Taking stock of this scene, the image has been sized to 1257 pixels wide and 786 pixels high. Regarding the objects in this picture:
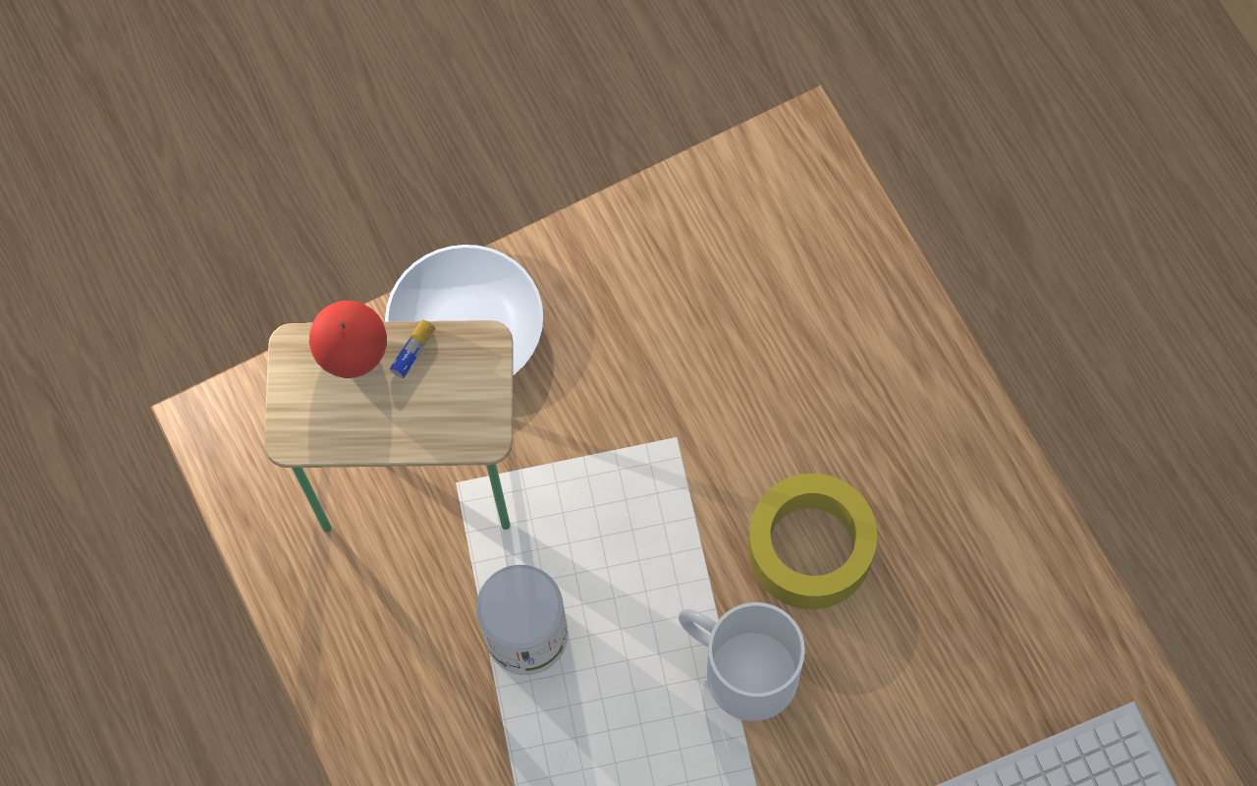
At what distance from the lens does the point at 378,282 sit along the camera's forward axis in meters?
3.276

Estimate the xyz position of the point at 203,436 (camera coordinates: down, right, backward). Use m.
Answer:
(0.040, -0.392, -2.215)

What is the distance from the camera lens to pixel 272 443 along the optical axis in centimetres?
196.9

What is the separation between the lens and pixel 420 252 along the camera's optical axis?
3289 millimetres

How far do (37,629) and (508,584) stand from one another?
1.273m

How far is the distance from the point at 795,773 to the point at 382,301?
1.917ft

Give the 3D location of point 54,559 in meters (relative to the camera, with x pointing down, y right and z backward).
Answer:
(0.219, -0.754, -3.156)

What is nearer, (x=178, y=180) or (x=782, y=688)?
(x=782, y=688)

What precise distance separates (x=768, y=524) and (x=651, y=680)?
0.568 ft

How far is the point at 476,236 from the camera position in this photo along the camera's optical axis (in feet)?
10.813

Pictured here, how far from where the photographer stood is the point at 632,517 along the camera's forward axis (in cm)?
218.2

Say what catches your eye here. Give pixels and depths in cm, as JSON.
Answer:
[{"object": "mug", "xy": [750, 658], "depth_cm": 213.3}, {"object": "battery", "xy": [412, 349], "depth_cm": 197.8}]

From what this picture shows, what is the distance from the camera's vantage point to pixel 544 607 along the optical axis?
2.043m

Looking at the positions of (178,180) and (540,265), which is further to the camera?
(178,180)

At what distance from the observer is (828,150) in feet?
7.539

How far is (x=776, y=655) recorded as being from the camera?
7.001ft

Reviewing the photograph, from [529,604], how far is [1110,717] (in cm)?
51.9

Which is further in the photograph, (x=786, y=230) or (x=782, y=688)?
(x=786, y=230)
